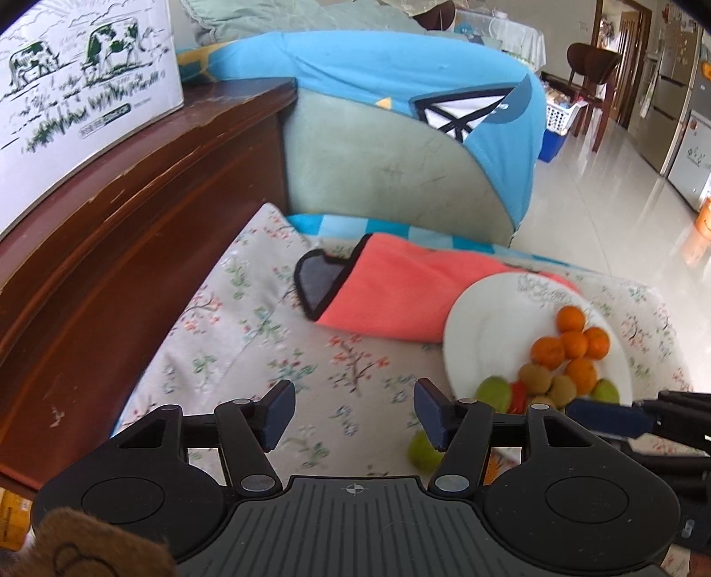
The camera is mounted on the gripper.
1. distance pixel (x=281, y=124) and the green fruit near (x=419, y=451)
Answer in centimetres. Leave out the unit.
39.7
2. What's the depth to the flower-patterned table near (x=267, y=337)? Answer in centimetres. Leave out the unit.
29.5
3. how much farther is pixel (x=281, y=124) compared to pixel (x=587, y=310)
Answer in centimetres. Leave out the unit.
7.8
